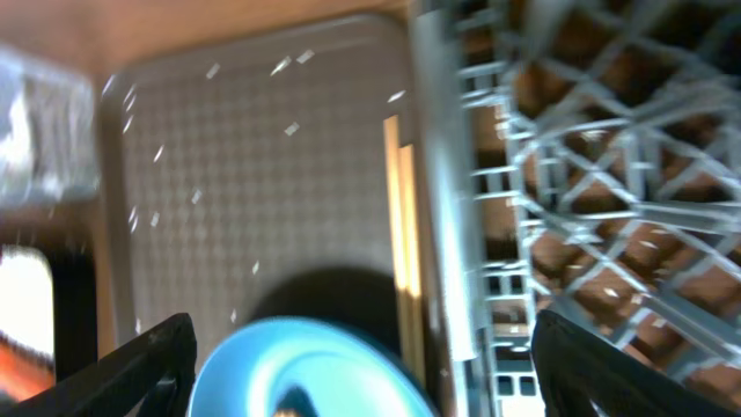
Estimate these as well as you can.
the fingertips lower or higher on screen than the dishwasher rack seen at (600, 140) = lower
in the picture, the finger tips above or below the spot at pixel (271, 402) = above
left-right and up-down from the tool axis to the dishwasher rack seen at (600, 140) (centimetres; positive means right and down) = (14.1, -1.3)
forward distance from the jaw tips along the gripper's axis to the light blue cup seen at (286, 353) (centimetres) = 15.0
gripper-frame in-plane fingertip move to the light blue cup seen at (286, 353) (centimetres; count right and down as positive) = (-6.5, 15.8)
